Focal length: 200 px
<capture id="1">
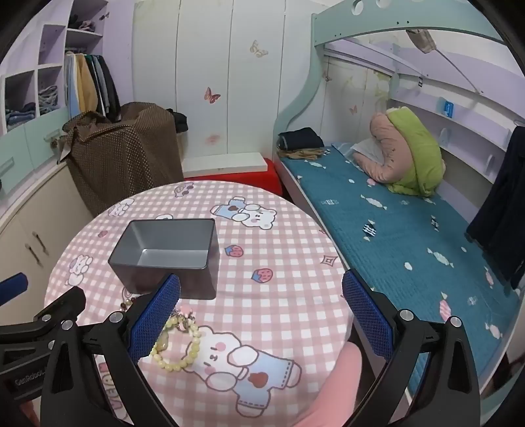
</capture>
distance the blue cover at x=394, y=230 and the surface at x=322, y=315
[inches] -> 32.6
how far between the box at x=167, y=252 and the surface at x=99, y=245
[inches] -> 6.8
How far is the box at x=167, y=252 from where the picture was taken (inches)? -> 12.7
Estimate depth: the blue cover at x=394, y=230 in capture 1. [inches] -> 32.8
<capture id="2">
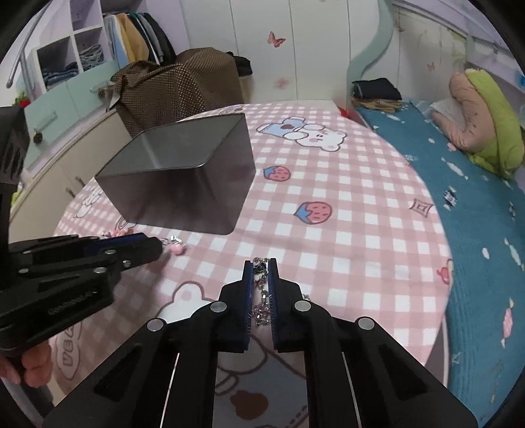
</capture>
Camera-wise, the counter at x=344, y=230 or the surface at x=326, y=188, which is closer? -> counter at x=344, y=230
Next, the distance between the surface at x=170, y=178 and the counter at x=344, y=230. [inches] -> 5.5
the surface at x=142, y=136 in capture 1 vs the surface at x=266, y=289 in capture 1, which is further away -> surface at x=142, y=136 in capture 1
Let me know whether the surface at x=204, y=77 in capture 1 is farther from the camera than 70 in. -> nope
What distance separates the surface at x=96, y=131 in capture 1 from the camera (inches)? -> 26.2
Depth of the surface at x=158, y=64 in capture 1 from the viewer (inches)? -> 41.7
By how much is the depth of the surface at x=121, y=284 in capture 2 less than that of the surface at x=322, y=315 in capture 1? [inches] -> 3.6
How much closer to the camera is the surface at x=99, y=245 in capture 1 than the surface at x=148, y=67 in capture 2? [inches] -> 20.2
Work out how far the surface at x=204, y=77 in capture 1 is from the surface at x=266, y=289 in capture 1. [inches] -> 61.1
